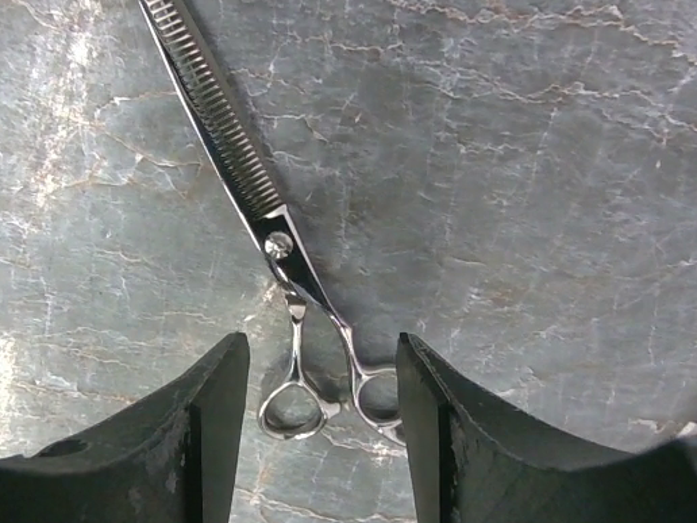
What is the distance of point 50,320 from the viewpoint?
162mm

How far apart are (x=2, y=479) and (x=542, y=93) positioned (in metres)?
0.148

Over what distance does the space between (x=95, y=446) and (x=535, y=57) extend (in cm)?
13.7

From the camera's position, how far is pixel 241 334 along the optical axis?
164 mm

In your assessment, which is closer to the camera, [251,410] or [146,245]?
[146,245]

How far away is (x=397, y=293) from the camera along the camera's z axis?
0.557 feet

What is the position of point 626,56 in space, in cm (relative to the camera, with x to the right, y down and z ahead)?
(7.5, -5.5, 14.5)

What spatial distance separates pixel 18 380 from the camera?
17.0cm

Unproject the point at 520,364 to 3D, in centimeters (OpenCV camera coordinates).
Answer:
(6.1, 3.6, 18.7)

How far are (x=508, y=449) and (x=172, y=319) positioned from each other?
0.122m

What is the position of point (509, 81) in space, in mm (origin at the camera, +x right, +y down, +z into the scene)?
(44, -49, 145)

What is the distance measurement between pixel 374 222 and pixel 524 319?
0.063m

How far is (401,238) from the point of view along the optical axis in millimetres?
162

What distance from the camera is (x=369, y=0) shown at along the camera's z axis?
0.437 feet

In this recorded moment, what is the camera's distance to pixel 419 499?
12.0 cm

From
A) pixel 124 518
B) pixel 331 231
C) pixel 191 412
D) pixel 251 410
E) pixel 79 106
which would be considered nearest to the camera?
pixel 124 518

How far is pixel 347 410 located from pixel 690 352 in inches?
4.94

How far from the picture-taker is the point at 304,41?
135 mm

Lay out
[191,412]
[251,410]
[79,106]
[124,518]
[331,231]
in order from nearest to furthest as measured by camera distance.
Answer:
[124,518] → [191,412] → [79,106] → [331,231] → [251,410]

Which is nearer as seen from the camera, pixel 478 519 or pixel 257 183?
pixel 478 519

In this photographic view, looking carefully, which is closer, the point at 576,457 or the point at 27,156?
the point at 576,457

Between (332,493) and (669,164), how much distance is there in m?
0.164

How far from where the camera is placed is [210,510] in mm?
101
